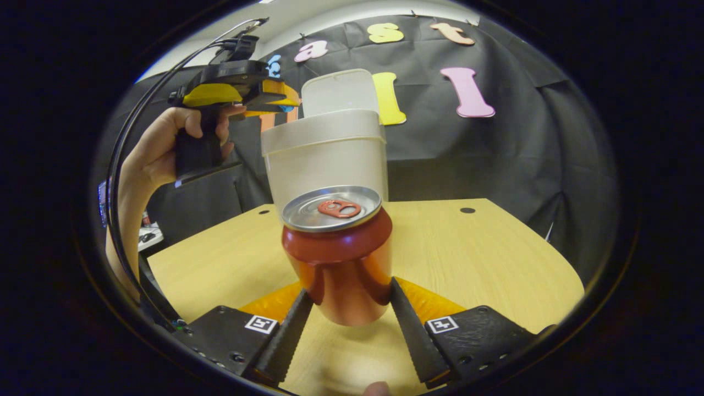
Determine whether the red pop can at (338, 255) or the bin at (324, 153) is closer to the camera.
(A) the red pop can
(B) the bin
A
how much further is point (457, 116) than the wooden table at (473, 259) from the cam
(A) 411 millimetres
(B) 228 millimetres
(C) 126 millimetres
B
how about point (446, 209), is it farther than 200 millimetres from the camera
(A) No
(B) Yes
B
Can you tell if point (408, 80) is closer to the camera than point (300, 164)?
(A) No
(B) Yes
A
